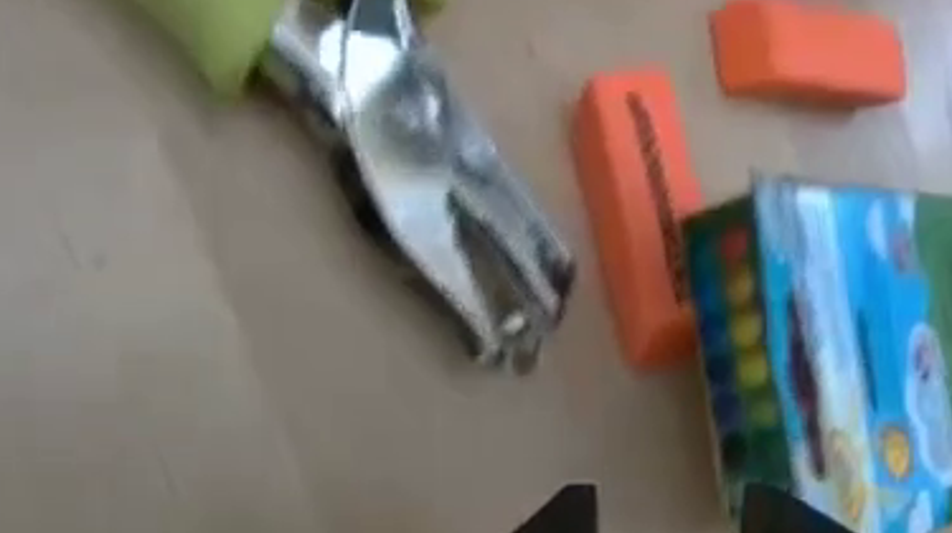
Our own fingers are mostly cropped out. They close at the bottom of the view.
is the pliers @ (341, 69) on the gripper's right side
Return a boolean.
false
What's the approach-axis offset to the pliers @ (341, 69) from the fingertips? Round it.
About 4cm, forward only.
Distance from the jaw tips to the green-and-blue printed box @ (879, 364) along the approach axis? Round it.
6cm ahead.
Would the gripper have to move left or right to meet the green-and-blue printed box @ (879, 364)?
Going by the photo, right.
